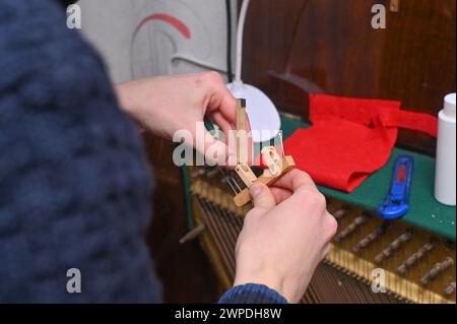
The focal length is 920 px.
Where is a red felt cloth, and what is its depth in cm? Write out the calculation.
Location: (351, 139)
Edges: (288, 153), (433, 117)
Size in the image = sqrt((433 - 288)^2 + (153 - 117)^2) = 149 px
True size: about 27.0 cm
Distance = focal length * true size / size in the image = 920 * 27.0 / 149 = 166.7 cm
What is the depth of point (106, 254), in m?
0.836
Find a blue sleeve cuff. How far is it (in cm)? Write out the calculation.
Location: (252, 295)
Edges: (223, 295), (286, 301)
Size in the image = sqrt((286 - 223)^2 + (301 - 295)^2) = 63 px
True size: about 7.1 cm
Distance = focal length * true size / size in the image = 920 * 7.1 / 63 = 103.7 cm
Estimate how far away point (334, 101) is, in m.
1.766
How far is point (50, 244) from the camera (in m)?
0.823
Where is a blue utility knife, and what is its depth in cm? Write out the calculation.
Location: (398, 190)
Edges: (389, 218), (407, 155)
Size in the image = sqrt((407 - 389)^2 + (218 - 155)^2) = 66 px
True size: about 11.2 cm
Distance = focal length * true size / size in the image = 920 * 11.2 / 66 = 156.1 cm
